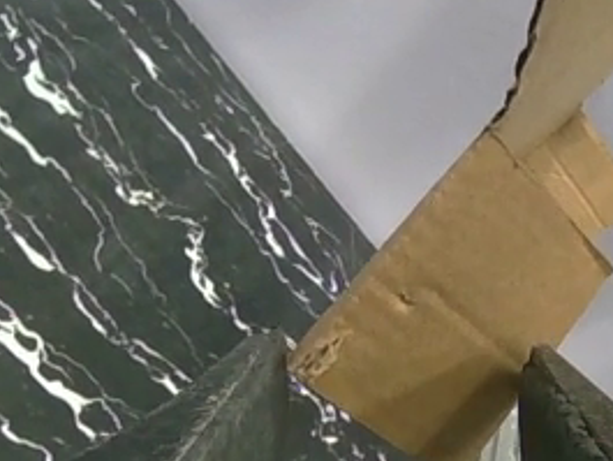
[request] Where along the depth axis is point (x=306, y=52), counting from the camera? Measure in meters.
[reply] Roughly 0.801m from the viewpoint.
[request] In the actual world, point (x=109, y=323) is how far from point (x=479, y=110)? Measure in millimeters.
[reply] ~414mm
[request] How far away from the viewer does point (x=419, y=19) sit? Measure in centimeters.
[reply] The camera is 76.7cm from point (x=419, y=19).
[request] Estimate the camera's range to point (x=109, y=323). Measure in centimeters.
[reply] Roughly 49.2cm.
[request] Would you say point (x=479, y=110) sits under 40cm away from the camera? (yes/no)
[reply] no
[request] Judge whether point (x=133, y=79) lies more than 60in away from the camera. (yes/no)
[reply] no
